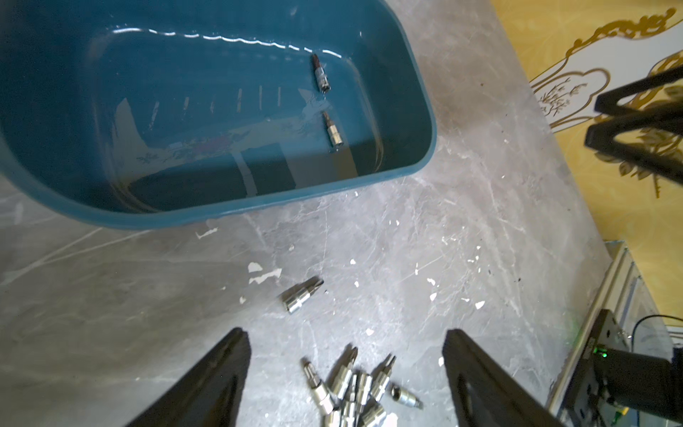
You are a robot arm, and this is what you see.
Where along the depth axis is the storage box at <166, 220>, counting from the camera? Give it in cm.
10.3cm

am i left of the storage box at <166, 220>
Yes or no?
no

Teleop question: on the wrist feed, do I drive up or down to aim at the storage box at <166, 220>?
up

